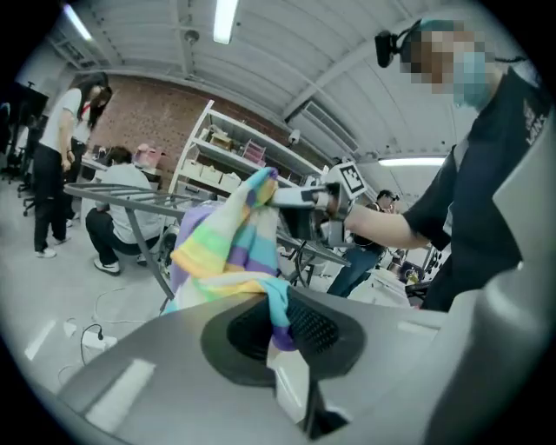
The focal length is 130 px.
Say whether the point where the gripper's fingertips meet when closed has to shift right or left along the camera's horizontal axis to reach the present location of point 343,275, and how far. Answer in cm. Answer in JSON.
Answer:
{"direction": "right", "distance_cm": 88.8}

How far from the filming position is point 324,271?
2.745 metres

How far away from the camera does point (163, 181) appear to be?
1.687 m

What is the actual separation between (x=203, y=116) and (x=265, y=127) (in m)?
1.213

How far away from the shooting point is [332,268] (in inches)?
109.41

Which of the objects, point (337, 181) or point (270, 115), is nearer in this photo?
point (337, 181)

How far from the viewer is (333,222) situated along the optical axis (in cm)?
21.9

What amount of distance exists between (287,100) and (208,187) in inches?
79.63

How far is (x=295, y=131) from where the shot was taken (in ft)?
5.746

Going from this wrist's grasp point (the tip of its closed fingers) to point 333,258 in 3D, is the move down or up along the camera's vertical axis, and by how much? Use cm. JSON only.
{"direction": "down", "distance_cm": 11.3}

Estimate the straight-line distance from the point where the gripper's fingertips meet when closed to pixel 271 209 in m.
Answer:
0.126

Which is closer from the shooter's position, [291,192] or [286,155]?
[291,192]

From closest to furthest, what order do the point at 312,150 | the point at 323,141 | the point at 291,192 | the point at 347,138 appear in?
1. the point at 291,192
2. the point at 347,138
3. the point at 323,141
4. the point at 312,150

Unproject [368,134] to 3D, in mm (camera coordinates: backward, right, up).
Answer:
(-1801, 1638, 1585)

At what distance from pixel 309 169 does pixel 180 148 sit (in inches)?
85.89

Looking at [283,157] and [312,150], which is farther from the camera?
[312,150]

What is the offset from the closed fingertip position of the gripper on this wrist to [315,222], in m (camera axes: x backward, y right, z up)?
(-0.133, 0.065, 0.055)

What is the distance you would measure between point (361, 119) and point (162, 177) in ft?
11.021

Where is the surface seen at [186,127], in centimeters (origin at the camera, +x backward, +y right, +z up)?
(-161.4, -148.8, 156.8)

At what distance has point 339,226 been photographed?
0.726 feet

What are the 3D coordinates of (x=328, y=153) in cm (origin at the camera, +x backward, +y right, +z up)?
(-253.9, 111.6, 150.1)

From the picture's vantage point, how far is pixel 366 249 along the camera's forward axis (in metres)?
1.421

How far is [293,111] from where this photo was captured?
6.181ft

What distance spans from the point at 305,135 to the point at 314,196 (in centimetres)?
266.7

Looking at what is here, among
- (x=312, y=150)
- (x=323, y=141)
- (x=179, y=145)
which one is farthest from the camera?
(x=312, y=150)

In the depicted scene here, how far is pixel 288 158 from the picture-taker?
1.973 metres

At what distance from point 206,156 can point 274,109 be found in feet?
5.267
